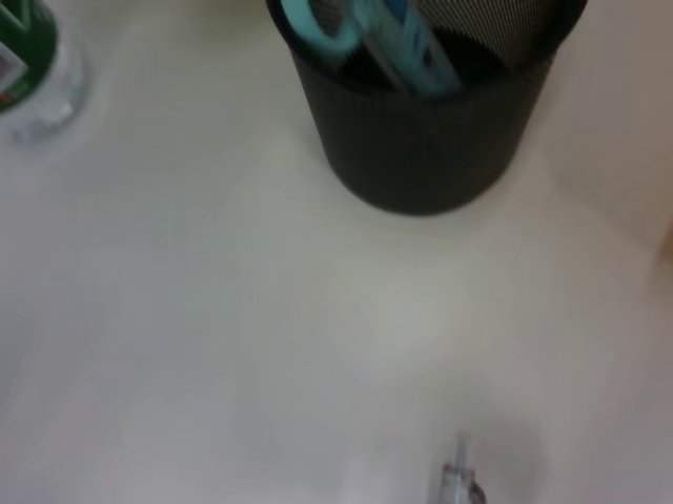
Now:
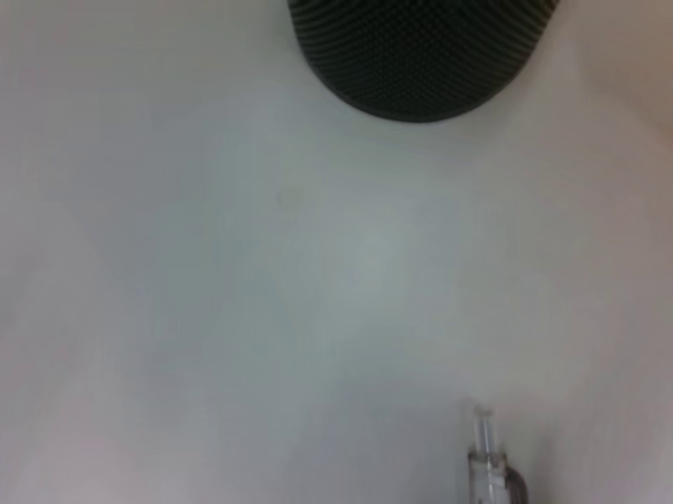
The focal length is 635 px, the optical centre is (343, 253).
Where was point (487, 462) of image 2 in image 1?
[458, 475]
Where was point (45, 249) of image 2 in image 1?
[111, 298]
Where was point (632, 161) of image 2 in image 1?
[578, 233]
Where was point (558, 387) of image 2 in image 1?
[518, 415]
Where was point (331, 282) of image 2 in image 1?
[336, 327]
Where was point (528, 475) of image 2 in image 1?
[492, 487]
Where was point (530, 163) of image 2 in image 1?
[496, 233]
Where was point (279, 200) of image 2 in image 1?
[295, 260]
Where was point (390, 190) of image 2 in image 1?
[384, 254]
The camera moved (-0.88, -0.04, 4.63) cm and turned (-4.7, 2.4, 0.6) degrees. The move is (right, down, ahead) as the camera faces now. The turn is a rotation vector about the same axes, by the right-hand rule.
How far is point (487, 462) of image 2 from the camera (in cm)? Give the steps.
Same point in image 1: (458, 475)
Lens distortion: small
Corrected for the turn = (458, 475) rotated by (4.7, -2.4, -0.6) degrees = (430, 416)
Disparity in x = 430 - 487 = -57 px
Pixels from centre = 430 - 343 = 87 px
Depth = (focal length · move right - pixels from centre · move ahead) / disparity = (635 · (-0.88) - 87 · 4.63) / (-57) = (-558.8 - 402.81) / (-57) = -961.61 / (-57) = 16.9 cm
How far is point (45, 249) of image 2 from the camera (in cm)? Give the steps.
Same point in image 1: (111, 298)
Lens distortion: small
Corrected for the turn = (111, 298) rotated by (4.7, -2.4, -0.6) degrees = (81, 249)
Disparity in x = 81 - 45 = 36 px
Pixels from centre = 81 - 343 = -262 px
Depth = (focal length · move right - pixels from centre · move ahead) / disparity = (635 · (-0.88) - (-262) · 4.63) / 36 = (-558.8 - (-1213.06)) / 36 = 654.26 / 36 = 18.2 cm
